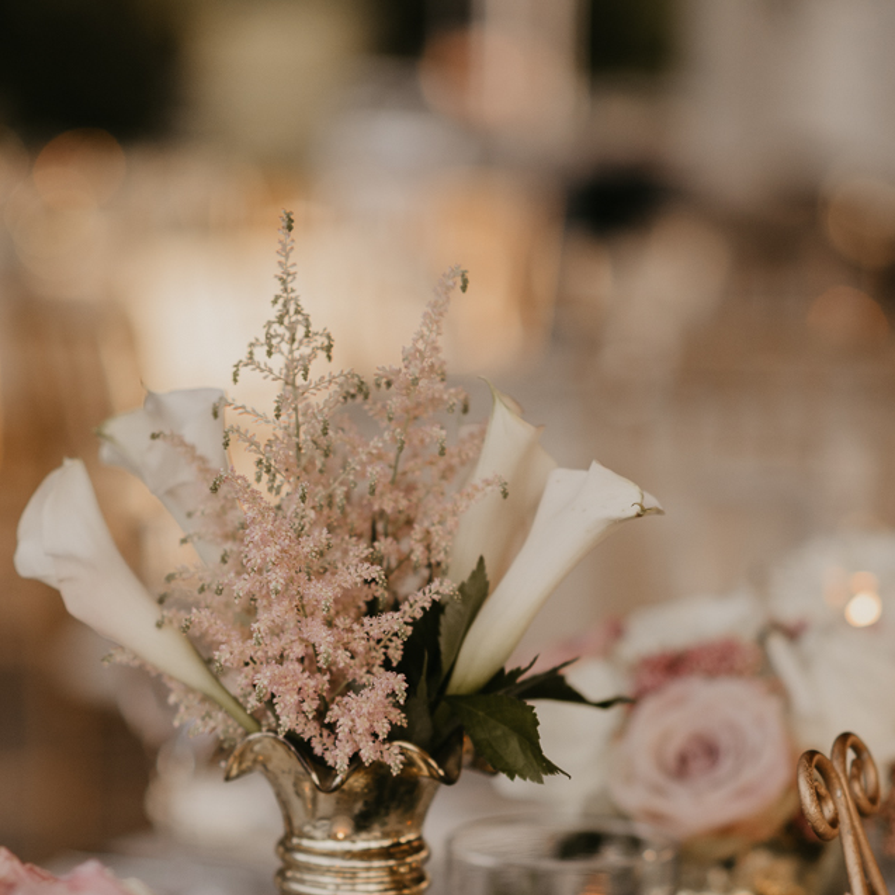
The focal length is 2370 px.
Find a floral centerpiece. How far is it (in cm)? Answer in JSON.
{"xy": [340, 609], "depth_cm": 68.5}
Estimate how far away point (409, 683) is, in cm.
70.5
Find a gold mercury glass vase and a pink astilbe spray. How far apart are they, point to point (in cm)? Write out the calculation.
Gold mercury glass vase: pixel (367, 883), depth ~ 72.1 cm
Pink astilbe spray: pixel (332, 528), depth ~ 69.6 cm
Difference in the image plane ~ 10.6 cm
Depth difference = 72.1 - 69.6 = 2.5 cm
Total distance = sqrt(difference in the image plane**2 + depth difference**2) = sqrt(10.6**2 + 2.5**2) = 10.9 cm
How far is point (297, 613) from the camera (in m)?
0.676
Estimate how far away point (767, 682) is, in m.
0.885
